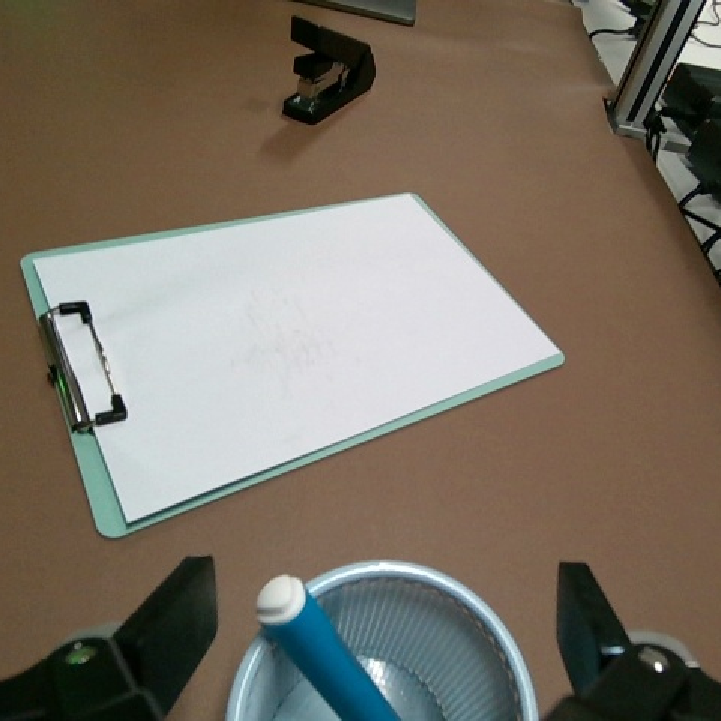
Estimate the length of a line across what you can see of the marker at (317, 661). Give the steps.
Real span: about 1.4 cm
Edges: (302, 673), (343, 643)
Span in pixels = sqrt((343 - 302)^2 + (673 - 643)^2) = 51 px
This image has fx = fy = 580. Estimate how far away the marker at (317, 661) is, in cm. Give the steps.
Distance from the camera = focal length * real span / span in pixels = 580 * 1.4 / 51 = 15.9 cm
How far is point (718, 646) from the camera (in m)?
0.302
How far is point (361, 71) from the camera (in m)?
0.630
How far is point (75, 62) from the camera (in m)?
0.563
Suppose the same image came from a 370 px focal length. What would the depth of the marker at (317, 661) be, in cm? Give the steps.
Distance from the camera = focal length * real span / span in pixels = 370 * 1.4 / 51 = 10.2 cm
